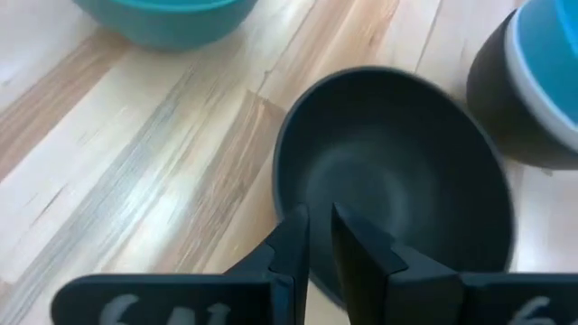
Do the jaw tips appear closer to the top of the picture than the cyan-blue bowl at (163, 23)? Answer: No.
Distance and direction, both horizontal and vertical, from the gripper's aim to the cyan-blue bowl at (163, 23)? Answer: 3.3 inches to the left and 2.9 inches up to line up with the cyan-blue bowl.
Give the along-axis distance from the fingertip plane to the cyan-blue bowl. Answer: 3.4 inches in the pointing direction.
